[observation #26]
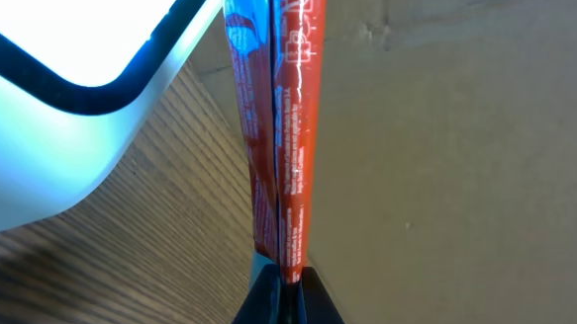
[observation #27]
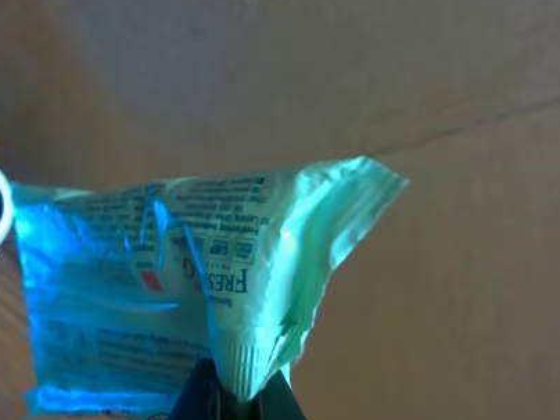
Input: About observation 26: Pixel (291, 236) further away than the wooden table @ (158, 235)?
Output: No.
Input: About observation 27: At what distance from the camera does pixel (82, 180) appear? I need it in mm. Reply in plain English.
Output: 260 millimeters or so.
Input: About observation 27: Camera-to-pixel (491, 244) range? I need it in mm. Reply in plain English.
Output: 276 millimeters.
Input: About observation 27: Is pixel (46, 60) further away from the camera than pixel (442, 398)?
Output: No.
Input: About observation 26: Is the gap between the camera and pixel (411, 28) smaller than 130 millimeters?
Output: No.
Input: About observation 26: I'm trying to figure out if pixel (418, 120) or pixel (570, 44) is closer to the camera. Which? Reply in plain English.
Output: Pixel (570, 44) is closer.
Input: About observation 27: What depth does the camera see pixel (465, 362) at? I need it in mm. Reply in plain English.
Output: Its depth is about 333 millimeters.
